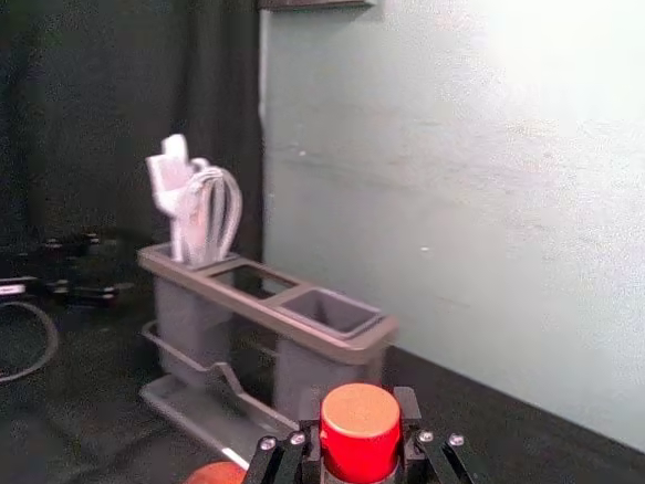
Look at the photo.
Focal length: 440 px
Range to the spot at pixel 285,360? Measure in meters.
Close to 0.313 m.

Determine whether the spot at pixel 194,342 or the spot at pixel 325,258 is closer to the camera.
Looks like the spot at pixel 194,342.

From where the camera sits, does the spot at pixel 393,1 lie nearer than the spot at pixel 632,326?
no

